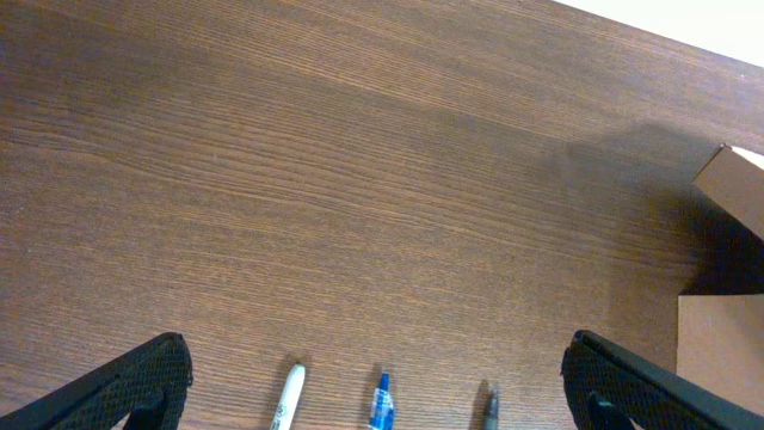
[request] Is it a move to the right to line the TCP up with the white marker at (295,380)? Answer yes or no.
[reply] no
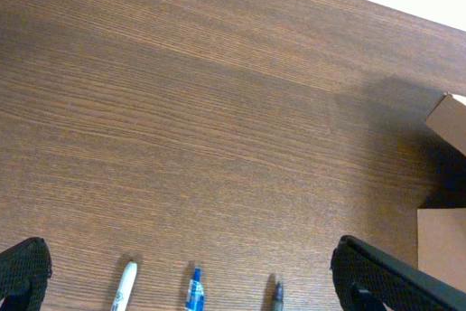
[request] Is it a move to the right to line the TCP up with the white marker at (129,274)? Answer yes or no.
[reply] no
